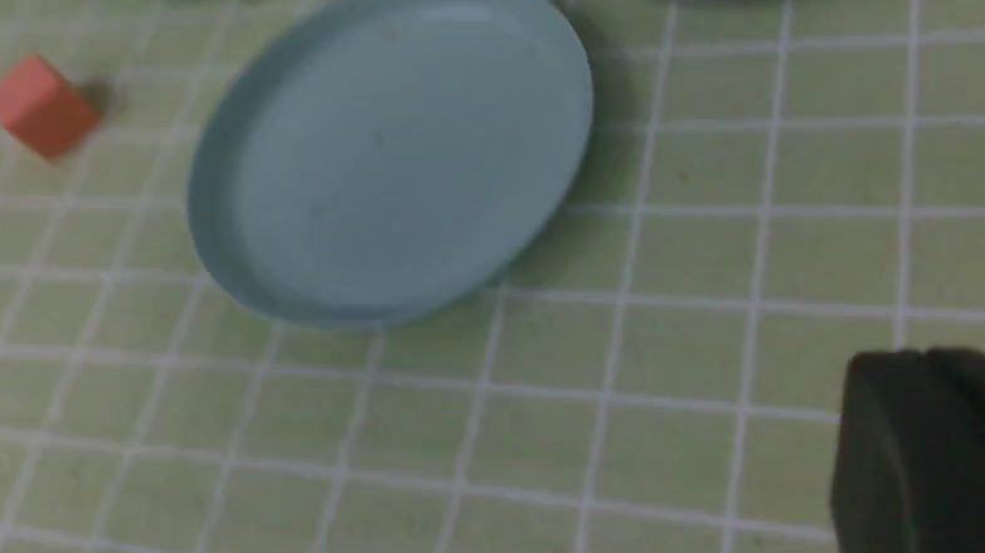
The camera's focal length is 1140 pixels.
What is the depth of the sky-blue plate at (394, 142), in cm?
48.4
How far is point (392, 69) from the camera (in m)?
0.527
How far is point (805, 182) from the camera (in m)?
0.423
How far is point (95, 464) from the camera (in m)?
0.466
